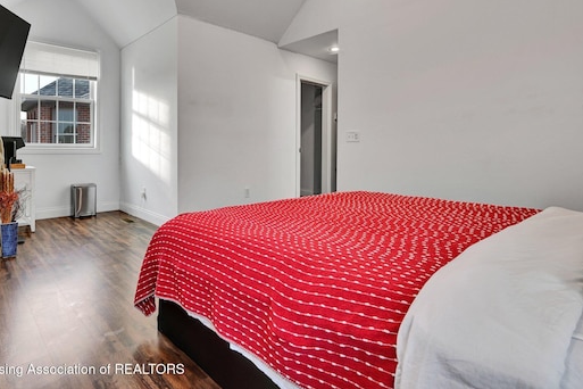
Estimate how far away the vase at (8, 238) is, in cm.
296.1
